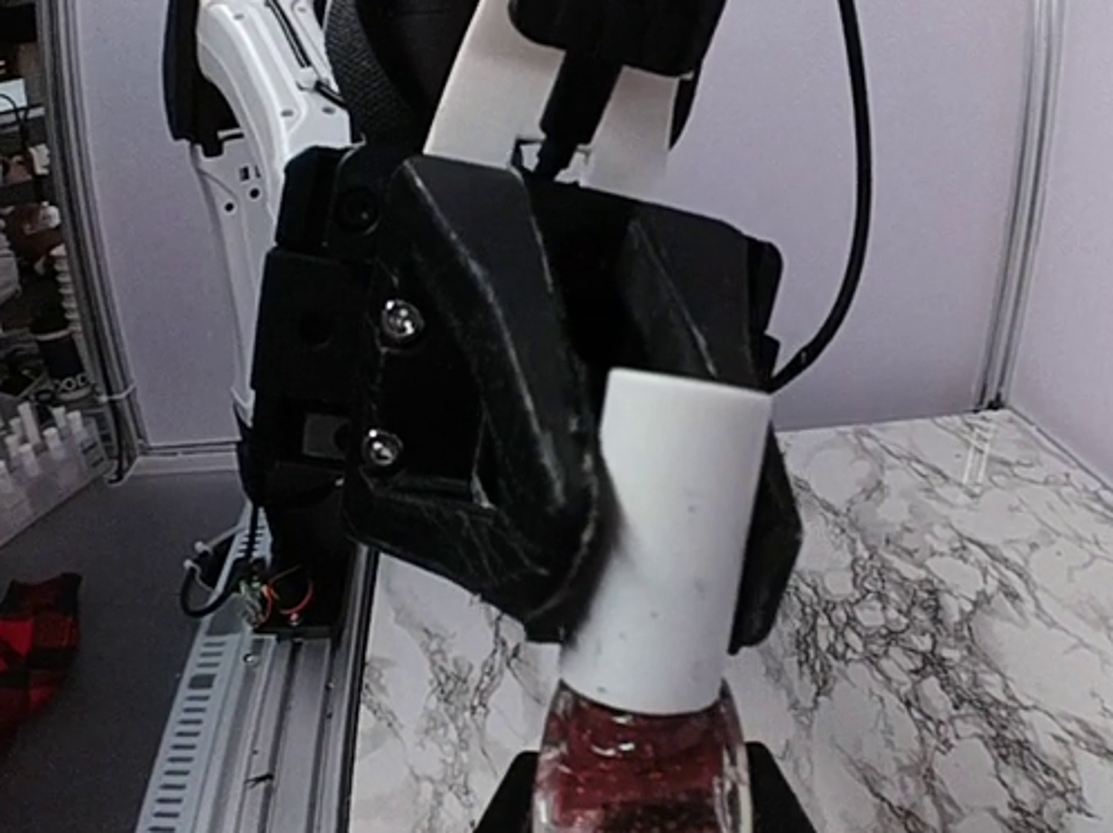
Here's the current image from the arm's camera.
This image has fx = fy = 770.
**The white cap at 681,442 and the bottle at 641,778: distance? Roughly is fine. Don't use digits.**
three centimetres

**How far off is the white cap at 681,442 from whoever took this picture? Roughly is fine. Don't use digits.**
six centimetres

